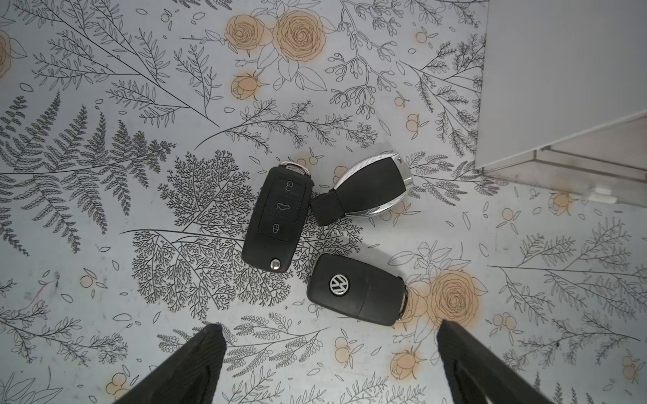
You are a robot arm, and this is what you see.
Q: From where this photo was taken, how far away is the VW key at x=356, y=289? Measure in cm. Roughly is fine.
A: Around 15 centimeters.
